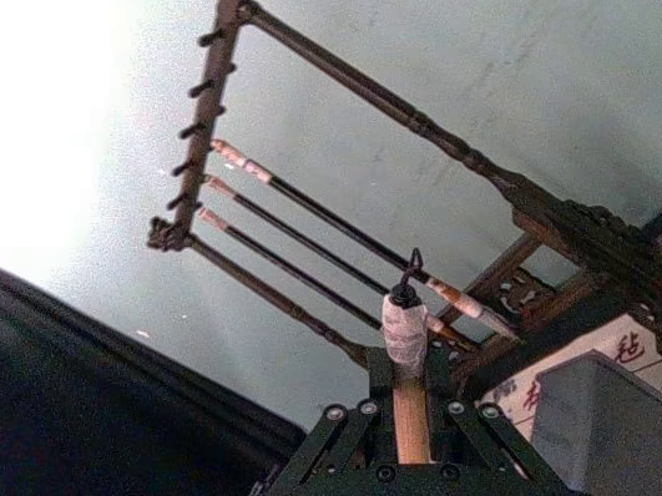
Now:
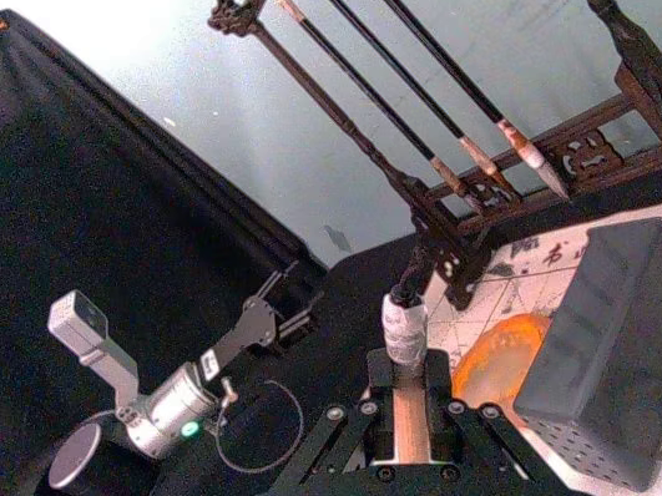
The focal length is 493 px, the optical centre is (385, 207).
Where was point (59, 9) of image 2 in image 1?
[22, 251]
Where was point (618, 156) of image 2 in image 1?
[549, 287]
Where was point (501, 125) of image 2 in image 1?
[430, 284]
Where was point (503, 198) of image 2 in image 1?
[461, 350]
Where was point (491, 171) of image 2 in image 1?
[439, 328]
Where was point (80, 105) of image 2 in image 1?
[49, 338]
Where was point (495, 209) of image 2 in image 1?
[459, 362]
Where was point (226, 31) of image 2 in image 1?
[164, 249]
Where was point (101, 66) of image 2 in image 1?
[68, 294]
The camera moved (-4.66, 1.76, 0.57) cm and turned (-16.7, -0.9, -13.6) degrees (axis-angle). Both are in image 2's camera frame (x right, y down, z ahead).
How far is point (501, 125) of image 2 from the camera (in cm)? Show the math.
Same point in image 1: (430, 284)
Lens distortion: small
With the camera's turn undone = (430, 284) rotated by (16.7, 0.9, 13.6) degrees = (435, 150)
Disparity in x = 435 - 501 = -66 px
Pixels from centre = 435 - 385 = 50 px
Depth = (focal length · move right - pixels from centre · move ahead) / disparity = (493 · (-4.66) - 50 · 0.57) / (-66) = (-2297.38 - 28.5) / (-66) = -2325.88 / (-66) = 35.2 cm
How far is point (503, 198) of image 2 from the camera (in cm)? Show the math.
Same point in image 1: (461, 350)
Lens distortion: small
With the camera's turn undone = (461, 350) rotated by (16.7, 0.9, 13.6) degrees = (448, 218)
Disparity in x = 448 - 503 = -55 px
Pixels from centre = 448 - 385 = 63 px
Depth = (focal length · move right - pixels from centre · move ahead) / disparity = (493 · (-4.66) - 63 · 0.57) / (-55) = (-2297.38 - 35.91) / (-55) = -2333.29 / (-55) = 42.4 cm
